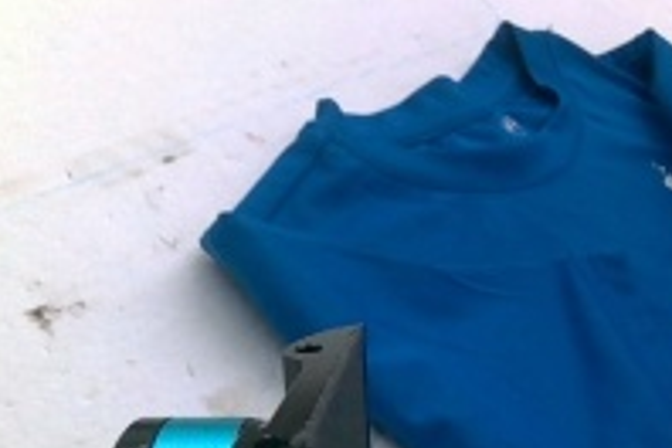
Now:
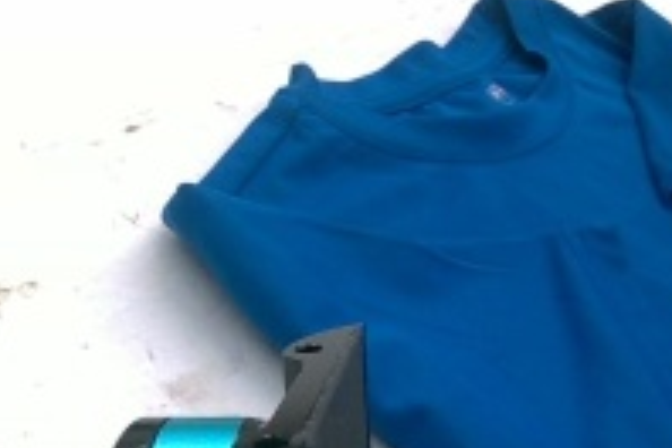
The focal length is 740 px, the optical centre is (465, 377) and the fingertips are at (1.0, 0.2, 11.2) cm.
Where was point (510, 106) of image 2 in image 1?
[523, 138]
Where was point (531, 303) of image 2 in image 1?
[543, 324]
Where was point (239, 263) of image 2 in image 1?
[274, 286]
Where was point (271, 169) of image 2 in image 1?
[300, 197]
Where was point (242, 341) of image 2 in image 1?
[275, 358]
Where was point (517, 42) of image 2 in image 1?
[529, 77]
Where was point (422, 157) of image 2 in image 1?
[440, 187]
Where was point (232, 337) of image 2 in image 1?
[266, 355]
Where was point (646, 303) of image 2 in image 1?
[652, 324]
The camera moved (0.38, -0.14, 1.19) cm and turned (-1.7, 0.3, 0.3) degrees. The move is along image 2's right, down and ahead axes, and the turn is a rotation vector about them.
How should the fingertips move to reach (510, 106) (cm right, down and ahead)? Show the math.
Same point in image 1: (523, 138)
Lens distortion: small
With the camera's turn undone = (523, 138) rotated by (1.7, -0.3, -0.3) degrees = (518, 113)
Shift in x = 518 − 510 = 8 px, too small to triangulate
Depth by eye ≈ 27.5 cm
Right of the camera = (x − centre x) × depth ÷ focal length = (510 − 465) × 27.5 ÷ 740 = 1.7 cm
Down from the camera = (y − centre y) × depth ÷ focal length = (106 − 377) × 27.5 ÷ 740 = -10.1 cm
From the fingertips = (right, down, depth) − fingertips = (1.7, -10.1, 27.5) − (1.0, 0.2, 11.2) = (0.7, -10.3, 16.3) cm
Between the fingers? no
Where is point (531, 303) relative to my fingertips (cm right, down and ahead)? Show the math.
Same point in image 1: (543, 324)
Lens distortion: small
With the camera's turn undone = (543, 324) rotated by (1.7, -0.3, -0.3) degrees = (539, 302)
Shift in x = 539 − 531 = 8 px, too small to triangulate
Depth by eye ≈ 21.5 cm
Right of the camera = (x − centre x) × depth ÷ focal length = (531 − 465) × 21.5 ÷ 740 = 1.9 cm
Down from the camera = (y − centre y) × depth ÷ focal length = (303 − 377) × 21.5 ÷ 740 = -2.1 cm
From the fingertips = (right, down, depth) − fingertips = (1.9, -2.1, 21.5) − (1.0, 0.2, 11.2) = (0.9, -2.3, 10.3) cm
Between the fingers? no
